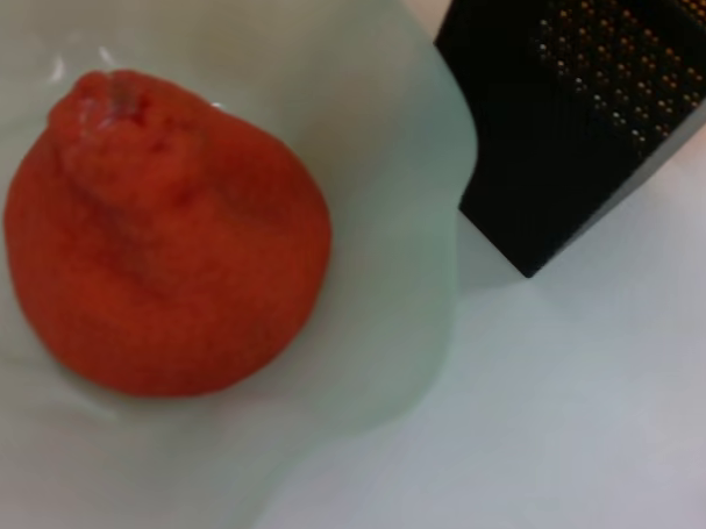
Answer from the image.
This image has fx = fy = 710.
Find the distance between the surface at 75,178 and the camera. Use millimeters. Approx. 159mm.
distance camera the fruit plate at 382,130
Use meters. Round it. Approx. 0.21m.
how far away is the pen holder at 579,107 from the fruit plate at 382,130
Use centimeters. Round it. Approx. 6cm.
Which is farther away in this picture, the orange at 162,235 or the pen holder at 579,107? The pen holder.
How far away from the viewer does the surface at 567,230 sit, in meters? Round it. Approx. 0.22m.
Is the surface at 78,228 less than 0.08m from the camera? No.
